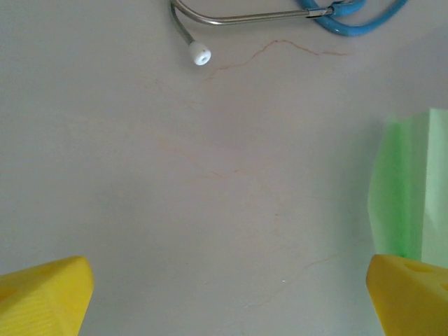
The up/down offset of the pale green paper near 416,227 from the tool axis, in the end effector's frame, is 32 millimetres down.
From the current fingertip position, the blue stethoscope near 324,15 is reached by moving 75 millimetres to the right, 87 millimetres up and 175 millimetres forward.
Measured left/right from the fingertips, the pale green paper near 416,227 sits 113 millimetres to the right.
